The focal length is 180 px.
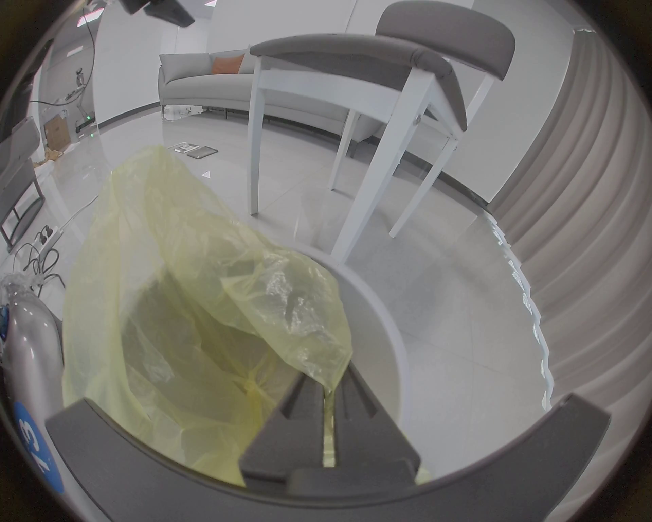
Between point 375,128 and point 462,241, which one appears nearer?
point 462,241

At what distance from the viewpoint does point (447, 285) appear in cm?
55.8

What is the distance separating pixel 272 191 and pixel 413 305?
620 millimetres

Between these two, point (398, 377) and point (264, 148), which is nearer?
point (398, 377)

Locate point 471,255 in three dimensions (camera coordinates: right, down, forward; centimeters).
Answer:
(75.8, -3.1, 76.1)

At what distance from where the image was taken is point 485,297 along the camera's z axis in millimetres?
584

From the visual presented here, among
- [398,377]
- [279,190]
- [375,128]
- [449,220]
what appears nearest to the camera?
[398,377]

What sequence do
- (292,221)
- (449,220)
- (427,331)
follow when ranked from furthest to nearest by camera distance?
1. (449,220)
2. (292,221)
3. (427,331)

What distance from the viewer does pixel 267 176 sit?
2.296 ft

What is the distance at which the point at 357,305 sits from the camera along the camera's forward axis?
158 mm

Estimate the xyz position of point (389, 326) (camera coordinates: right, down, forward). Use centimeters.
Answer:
(5.3, 5.5, 13.9)

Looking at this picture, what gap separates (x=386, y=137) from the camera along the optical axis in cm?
17.1

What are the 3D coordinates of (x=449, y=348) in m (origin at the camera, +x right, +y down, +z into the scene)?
(0.345, 0.244, 0.399)

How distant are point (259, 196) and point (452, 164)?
6.155 feet

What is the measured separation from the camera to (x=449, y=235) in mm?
815

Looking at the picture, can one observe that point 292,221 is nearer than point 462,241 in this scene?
Yes

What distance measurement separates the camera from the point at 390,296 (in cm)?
46.2

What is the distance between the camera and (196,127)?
995 mm

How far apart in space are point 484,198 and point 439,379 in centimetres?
205.6

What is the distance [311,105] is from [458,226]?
47.97 inches

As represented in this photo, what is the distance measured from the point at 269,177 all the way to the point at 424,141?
64.13 inches

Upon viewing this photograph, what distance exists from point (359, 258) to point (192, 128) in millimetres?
1628

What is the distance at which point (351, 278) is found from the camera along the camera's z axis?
0.519 feet
